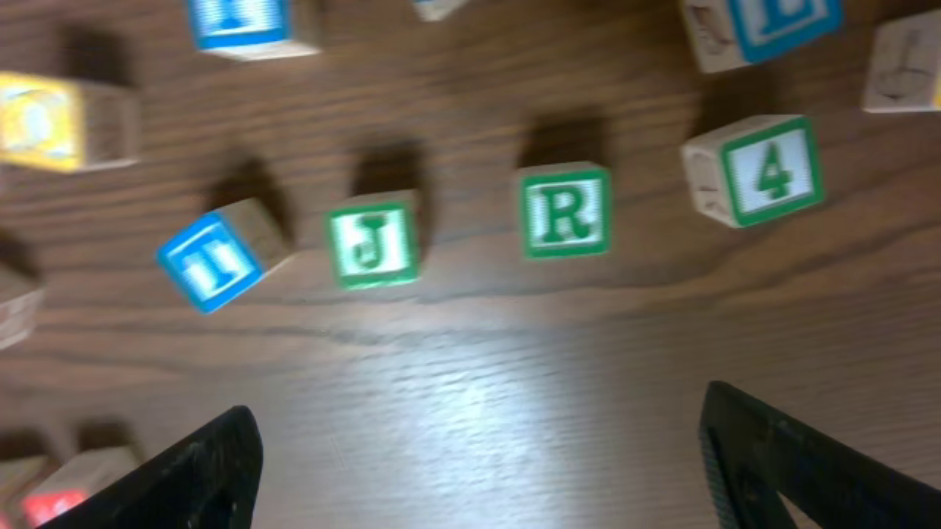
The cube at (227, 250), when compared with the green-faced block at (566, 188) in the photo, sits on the left.
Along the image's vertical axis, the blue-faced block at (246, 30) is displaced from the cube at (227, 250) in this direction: up.
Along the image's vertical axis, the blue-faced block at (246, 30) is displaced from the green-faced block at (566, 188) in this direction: up.
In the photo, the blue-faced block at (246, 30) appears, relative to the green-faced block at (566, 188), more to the left.
